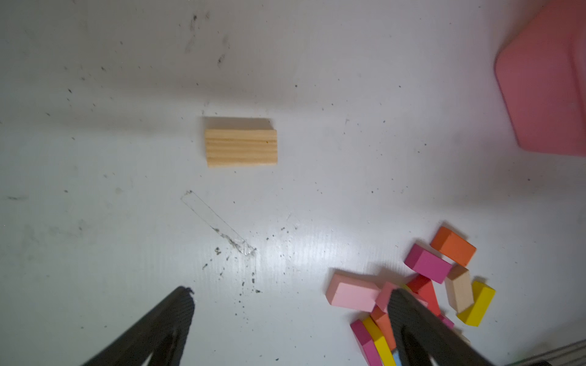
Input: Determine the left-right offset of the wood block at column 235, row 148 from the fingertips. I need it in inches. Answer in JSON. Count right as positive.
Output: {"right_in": -1.9}
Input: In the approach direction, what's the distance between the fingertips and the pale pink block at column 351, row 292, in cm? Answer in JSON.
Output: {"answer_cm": 9.4}
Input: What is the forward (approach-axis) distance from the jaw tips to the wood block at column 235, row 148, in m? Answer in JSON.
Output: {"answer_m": 0.105}
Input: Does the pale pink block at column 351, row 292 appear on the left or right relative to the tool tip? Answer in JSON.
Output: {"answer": "right"}
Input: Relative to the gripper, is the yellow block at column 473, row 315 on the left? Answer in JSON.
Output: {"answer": false}
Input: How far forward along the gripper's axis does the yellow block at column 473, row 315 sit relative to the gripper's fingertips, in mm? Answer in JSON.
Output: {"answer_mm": 123}
